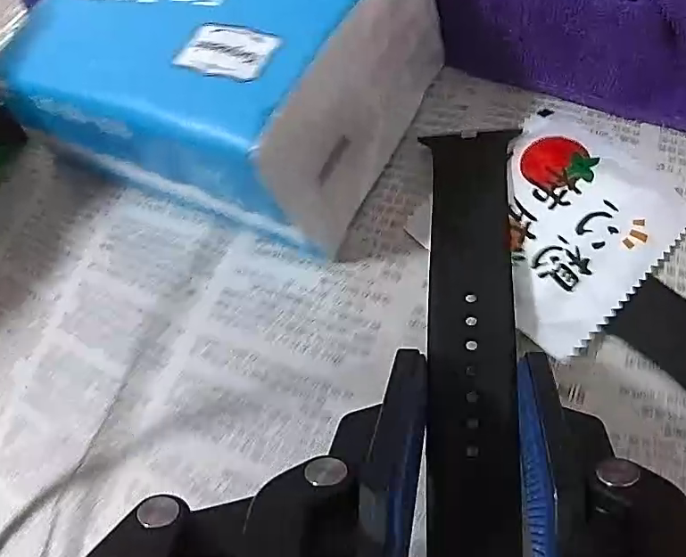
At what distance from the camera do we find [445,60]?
0.181 m

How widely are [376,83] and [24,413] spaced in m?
0.158

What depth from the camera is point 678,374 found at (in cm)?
11.8

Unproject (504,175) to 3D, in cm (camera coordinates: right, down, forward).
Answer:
(4.6, -3.0, 15.1)

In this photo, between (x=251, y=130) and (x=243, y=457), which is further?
(x=243, y=457)

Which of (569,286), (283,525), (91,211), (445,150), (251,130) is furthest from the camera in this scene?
(91,211)

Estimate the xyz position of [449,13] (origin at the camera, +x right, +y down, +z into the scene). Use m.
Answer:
(0.032, -0.086, 0.162)

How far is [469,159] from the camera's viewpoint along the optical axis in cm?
15.6

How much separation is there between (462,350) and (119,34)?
0.438ft

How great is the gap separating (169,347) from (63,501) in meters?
0.062

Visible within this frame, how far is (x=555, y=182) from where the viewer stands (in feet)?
0.491

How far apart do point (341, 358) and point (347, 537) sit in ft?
0.240

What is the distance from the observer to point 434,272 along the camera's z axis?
0.140 m

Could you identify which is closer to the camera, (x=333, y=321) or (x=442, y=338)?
(x=442, y=338)

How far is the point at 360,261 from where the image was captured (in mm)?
157

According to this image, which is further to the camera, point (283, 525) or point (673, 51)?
point (673, 51)

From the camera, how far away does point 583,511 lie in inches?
2.80

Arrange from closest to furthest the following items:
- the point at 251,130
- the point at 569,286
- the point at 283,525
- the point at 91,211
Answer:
the point at 283,525 < the point at 251,130 < the point at 569,286 < the point at 91,211

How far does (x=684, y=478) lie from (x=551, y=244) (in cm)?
7.2

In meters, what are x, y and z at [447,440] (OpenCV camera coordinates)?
(0.022, 0.036, 0.117)

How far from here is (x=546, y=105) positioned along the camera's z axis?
165 millimetres

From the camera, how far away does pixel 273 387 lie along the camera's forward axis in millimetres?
147

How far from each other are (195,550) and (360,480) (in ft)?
0.093
